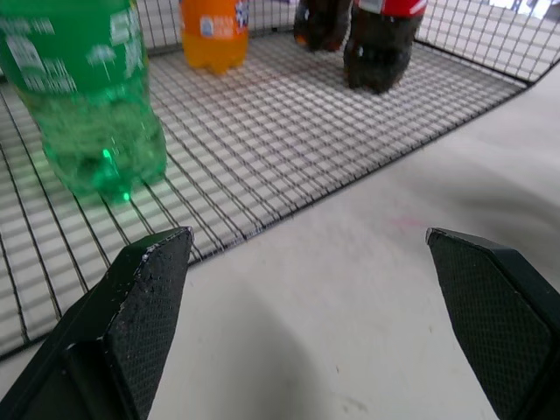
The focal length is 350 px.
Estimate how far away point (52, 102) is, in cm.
14.8
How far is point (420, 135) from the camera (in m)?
0.272
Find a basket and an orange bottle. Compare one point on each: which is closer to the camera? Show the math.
Basket: pixel (289, 140), depth ≈ 25.4 cm
Orange bottle: pixel (213, 32), depth ≈ 29.3 cm
Comparison: 25.4 < 29.3
Answer: basket
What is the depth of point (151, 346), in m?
0.073
